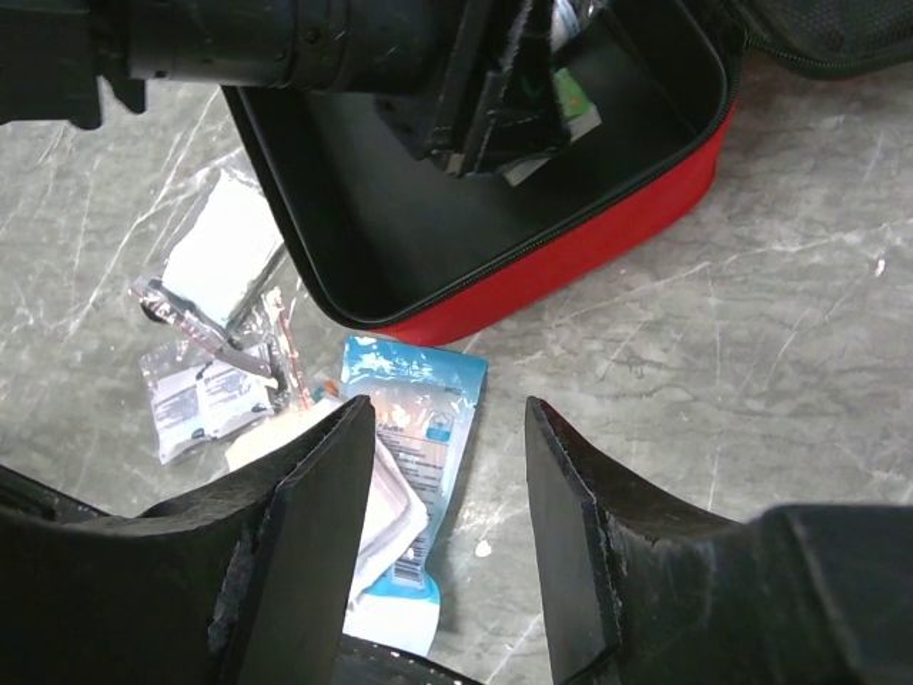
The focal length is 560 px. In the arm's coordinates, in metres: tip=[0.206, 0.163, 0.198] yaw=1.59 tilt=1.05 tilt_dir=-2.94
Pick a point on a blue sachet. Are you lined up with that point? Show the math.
Blue sachet: at (398, 384)
Where the gripper would land if lowered straight down: (564, 416)
Gap right in the picture ≈ -0.101 m
Gap up in the picture ≈ 0.020 m
Picture right, in the arm's axes = (cos(yaw), sin(yaw)) = (cos(1.59), sin(1.59)) = (-0.019, 1.000)
Picture up, in the arm's axes = (-sin(yaw), cos(yaw)) = (-1.000, -0.019)
Move = gap right · picture right + gap up · picture up = -0.101 · (-0.019, 1.000) + 0.020 · (-1.000, -0.019) = (-0.018, -0.101) m
Target = tip + move = (0.206, 0.163) + (-0.018, -0.101) = (0.188, 0.062) m
Distance to move = √((-0.018)² + (-0.101)²) = 0.103 m
Lined up (within 0.02 m)? 0.103 ≥ 0.02, so no
